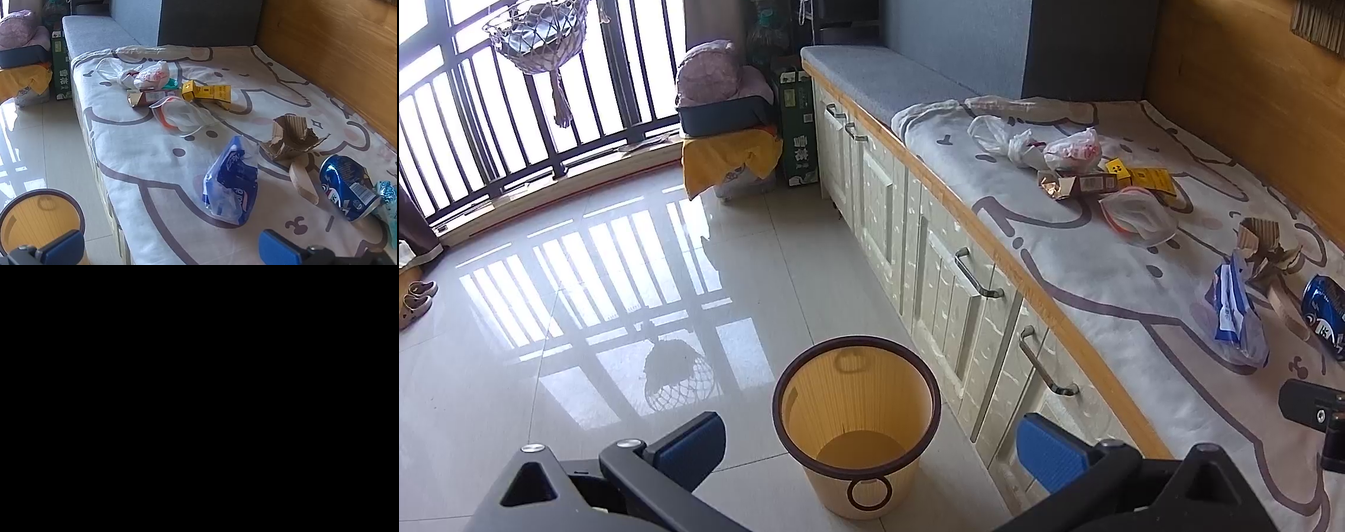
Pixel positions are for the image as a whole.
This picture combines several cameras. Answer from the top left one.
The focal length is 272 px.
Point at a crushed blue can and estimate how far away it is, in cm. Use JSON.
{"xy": [346, 189], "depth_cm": 32.9}
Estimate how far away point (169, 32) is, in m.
0.70
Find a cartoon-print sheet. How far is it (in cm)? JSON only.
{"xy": [154, 174], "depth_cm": 36.9}
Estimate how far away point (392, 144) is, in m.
0.49
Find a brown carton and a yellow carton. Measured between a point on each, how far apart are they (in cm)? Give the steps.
Brown carton: at (144, 97), depth ≈ 47.5 cm
Yellow carton: at (208, 92), depth ≈ 52.5 cm
Offset in the image plane ≈ 12.3 cm
Depth offset = 52.5 − 47.5 = 5.0 cm
Straight-line distance = √(offset in the image plane² + depth offset²) = √(12.3² + 5.0²) = 13.3 cm
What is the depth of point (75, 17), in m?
1.14
